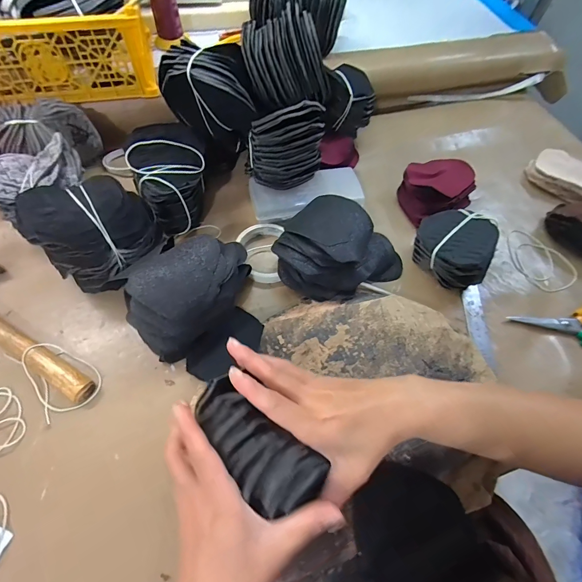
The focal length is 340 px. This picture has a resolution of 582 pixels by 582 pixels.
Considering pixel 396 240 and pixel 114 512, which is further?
pixel 396 240

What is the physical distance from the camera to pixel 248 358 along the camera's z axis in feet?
0.939

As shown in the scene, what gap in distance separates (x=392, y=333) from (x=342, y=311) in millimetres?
67

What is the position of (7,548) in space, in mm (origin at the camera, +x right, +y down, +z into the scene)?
(-257, 234, 298)

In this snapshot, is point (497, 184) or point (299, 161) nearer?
point (299, 161)

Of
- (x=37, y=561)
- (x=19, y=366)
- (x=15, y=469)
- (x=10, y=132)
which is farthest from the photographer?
(x=10, y=132)

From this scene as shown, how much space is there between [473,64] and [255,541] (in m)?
0.816

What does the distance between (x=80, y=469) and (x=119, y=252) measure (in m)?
0.234

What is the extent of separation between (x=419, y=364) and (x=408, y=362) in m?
0.014

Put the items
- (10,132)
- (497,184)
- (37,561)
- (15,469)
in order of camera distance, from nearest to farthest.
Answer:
(37,561) < (15,469) < (10,132) < (497,184)

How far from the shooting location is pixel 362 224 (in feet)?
1.472

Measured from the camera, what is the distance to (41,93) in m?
0.479

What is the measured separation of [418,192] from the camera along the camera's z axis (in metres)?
0.509

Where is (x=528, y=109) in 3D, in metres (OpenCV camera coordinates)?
(0.412, -0.314, 0.593)

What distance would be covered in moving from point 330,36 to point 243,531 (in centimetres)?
65.9

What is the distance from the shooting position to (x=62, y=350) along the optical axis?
388 millimetres

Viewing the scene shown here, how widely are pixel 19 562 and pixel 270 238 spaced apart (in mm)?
430

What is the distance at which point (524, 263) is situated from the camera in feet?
1.619

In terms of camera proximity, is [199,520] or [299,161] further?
[299,161]

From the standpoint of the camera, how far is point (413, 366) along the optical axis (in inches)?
15.70

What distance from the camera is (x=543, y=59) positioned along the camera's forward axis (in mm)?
572

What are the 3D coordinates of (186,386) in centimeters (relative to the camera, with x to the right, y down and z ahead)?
(-12.1, 11.0, 38.5)

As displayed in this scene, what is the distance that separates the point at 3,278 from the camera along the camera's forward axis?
0.435m
